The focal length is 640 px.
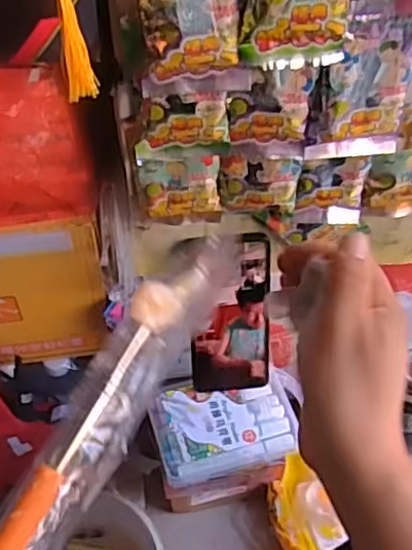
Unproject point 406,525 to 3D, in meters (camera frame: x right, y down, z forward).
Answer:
(0.092, 0.116, 0.292)

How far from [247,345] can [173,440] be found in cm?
11.6

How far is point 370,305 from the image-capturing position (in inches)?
12.99

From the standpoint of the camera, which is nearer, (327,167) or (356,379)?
(356,379)

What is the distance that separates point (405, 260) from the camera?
634 mm

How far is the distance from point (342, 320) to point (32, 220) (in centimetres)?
32.2

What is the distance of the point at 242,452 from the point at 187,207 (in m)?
0.25

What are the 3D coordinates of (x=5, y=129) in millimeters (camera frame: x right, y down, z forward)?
(-136, -98, 438)

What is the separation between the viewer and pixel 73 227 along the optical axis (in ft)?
1.83

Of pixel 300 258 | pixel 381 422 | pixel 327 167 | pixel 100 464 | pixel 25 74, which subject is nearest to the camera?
pixel 100 464

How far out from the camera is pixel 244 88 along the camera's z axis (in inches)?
17.10

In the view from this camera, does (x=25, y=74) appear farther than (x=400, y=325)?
Yes

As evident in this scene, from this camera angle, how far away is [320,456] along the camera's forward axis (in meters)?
0.32

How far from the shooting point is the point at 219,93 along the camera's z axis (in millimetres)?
440

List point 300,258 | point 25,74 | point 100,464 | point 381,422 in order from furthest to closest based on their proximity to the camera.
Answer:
point 25,74, point 300,258, point 381,422, point 100,464

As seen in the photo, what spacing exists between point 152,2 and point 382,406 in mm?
262

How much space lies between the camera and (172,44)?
39.9cm

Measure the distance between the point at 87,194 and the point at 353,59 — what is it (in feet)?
0.77

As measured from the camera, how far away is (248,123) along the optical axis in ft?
1.52

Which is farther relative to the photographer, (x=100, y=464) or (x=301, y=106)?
(x=301, y=106)

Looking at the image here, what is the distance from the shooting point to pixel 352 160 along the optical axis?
0.51 meters

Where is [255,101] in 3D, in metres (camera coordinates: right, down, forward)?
(0.034, -0.118, 0.449)
